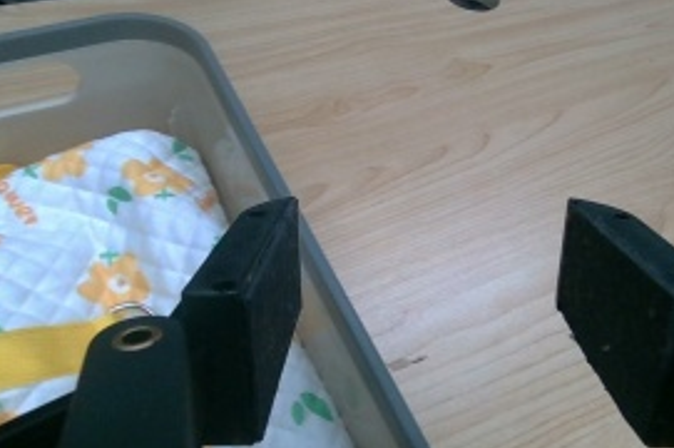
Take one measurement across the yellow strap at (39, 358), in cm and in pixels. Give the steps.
Physical size ≈ 1.9 cm
Endpoints: (33, 329), (45, 380)
Size in pixels = √((45 - 33)² + (380 - 329)²) = 52 px
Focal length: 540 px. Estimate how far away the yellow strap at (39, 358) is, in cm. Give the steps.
Distance from the camera = focal length × physical size / size in pixels = 540 × 1.9 / 52 = 19.7 cm
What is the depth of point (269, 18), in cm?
40.7
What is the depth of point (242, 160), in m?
0.224
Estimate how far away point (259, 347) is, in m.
0.076
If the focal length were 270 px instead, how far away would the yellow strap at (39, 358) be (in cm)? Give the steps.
Distance from the camera = focal length × physical size / size in pixels = 270 × 1.9 / 52 = 9.9 cm
